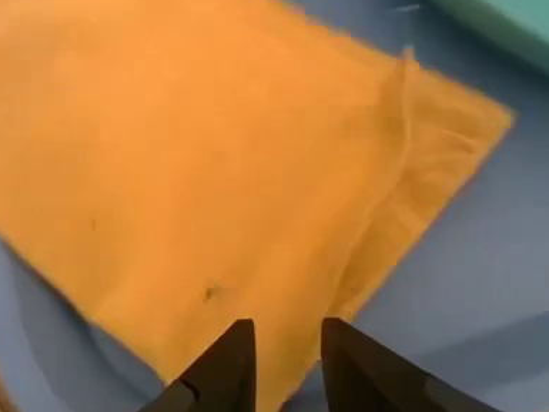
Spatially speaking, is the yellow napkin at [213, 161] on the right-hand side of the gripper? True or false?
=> false
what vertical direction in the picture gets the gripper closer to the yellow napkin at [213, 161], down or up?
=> up
